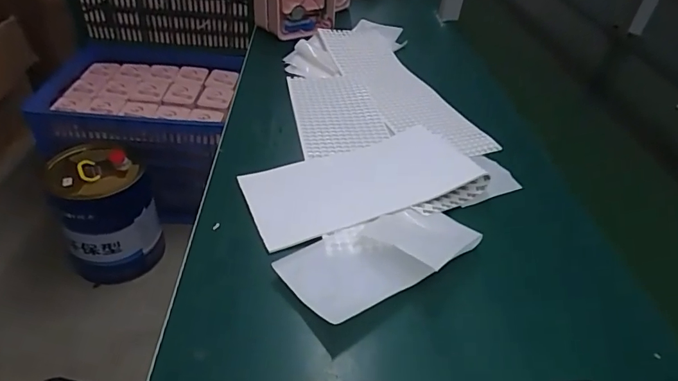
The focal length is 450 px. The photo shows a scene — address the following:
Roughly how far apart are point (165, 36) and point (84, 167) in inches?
21.42

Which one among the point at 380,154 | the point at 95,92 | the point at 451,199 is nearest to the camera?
the point at 451,199

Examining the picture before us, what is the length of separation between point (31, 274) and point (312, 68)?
922 millimetres

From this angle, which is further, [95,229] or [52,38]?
[52,38]

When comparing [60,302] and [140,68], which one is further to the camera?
[140,68]

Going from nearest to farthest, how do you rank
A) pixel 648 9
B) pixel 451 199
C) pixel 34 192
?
1. pixel 451 199
2. pixel 648 9
3. pixel 34 192

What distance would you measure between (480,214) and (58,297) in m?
1.115

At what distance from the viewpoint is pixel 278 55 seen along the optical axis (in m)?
0.762

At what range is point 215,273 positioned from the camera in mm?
409

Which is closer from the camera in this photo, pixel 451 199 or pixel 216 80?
pixel 451 199

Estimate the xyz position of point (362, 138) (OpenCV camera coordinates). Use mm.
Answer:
(31, -69, 592)

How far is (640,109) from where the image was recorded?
3.591 ft

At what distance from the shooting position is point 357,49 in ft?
2.606

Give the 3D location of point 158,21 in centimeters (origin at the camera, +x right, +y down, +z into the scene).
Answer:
(-56.4, -52.8, 138.8)

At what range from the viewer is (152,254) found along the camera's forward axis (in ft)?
4.041

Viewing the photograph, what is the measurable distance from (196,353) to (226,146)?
284 millimetres

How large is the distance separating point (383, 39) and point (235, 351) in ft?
2.231

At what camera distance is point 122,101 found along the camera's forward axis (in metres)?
1.277

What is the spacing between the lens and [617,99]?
3.641 ft

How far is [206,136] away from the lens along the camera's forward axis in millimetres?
1204

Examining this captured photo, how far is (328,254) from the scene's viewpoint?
42.5 centimetres

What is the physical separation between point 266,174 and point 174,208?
1.034 metres

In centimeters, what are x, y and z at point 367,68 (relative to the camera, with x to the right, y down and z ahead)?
(4.8, -20.4, 74.8)
